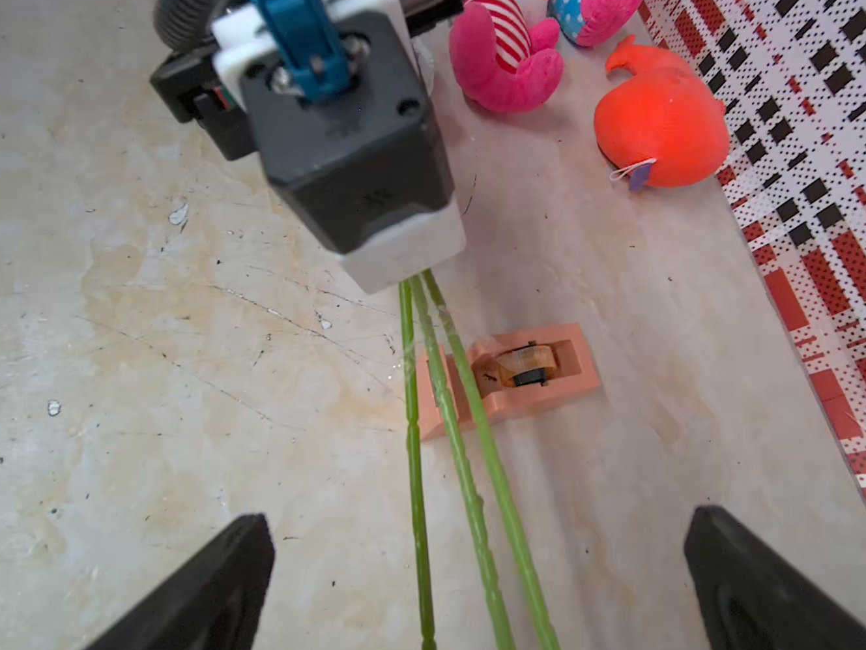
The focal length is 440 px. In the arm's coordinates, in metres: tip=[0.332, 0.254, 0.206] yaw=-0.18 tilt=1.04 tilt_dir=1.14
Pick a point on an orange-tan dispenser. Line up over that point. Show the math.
Orange-tan dispenser: pixel (568, 370)
Going straight down, the gripper lands at: (348, 564)
Offset right in the image ~ 0.123 m
Offset up in the image ~ 0.108 m
Image right, in the arm's axes = (cos(yaw), sin(yaw)) = (cos(-0.18), sin(-0.18)) = (0.984, -0.179)
Image up, in the arm's axes = (-sin(yaw), cos(yaw)) = (0.179, 0.984)
Move = offset right * image right + offset up * image up = 0.123 * (0.984, -0.179) + 0.108 * (0.179, 0.984) = (0.140, 0.084) m
Goal = tip + move = (0.332, 0.254) + (0.140, 0.084) = (0.472, 0.338) m
Distance to move = sqrt(0.140**2 + 0.084**2) = 0.163 m
Lined up already (within 0.02 m)? 0.163 >= 0.02, so no
